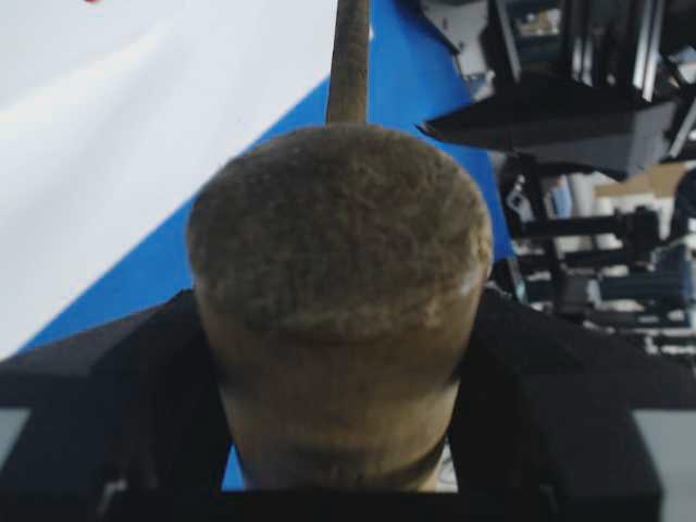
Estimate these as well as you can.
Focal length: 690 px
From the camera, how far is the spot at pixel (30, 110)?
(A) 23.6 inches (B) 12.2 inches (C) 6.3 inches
B

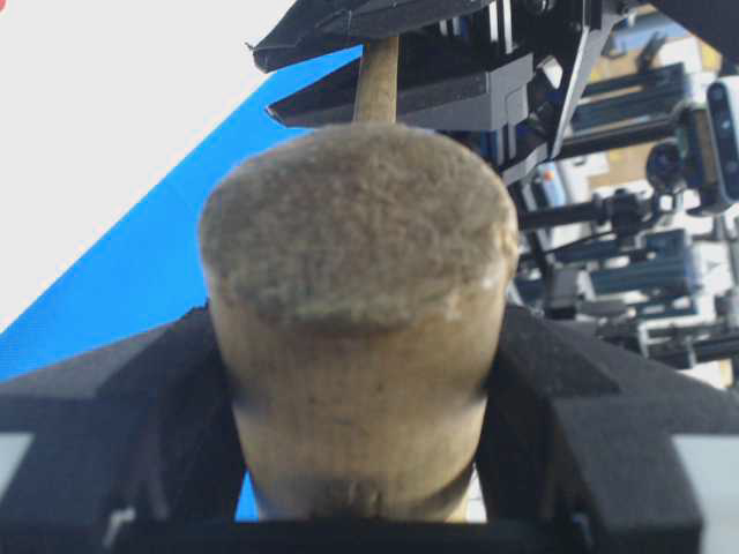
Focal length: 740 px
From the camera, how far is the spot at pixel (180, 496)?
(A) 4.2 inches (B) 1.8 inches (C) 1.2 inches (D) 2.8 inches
A

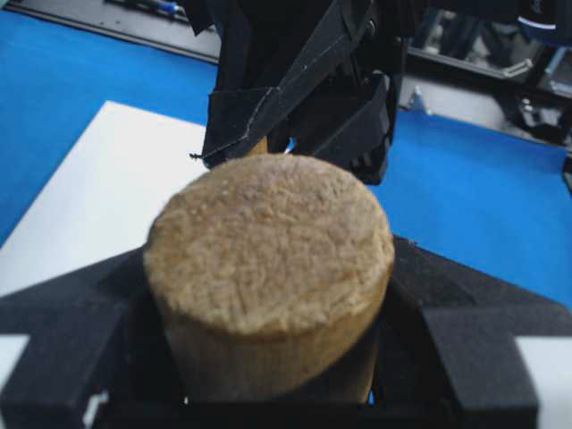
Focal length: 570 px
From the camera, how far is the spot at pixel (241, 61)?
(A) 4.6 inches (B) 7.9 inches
B

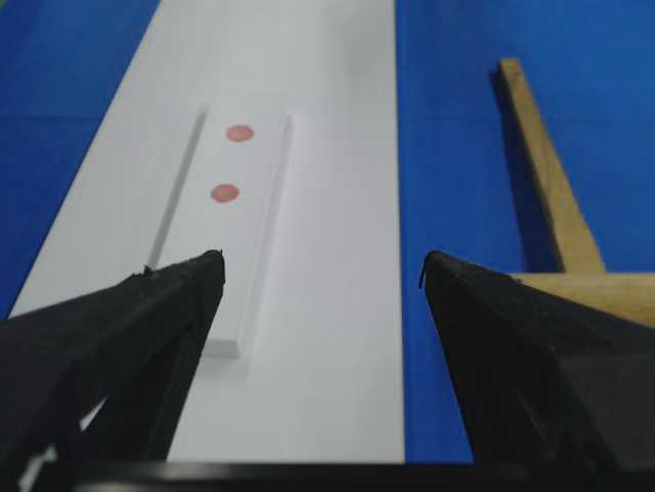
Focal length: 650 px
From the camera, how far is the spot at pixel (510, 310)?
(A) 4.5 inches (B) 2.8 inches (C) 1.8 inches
A

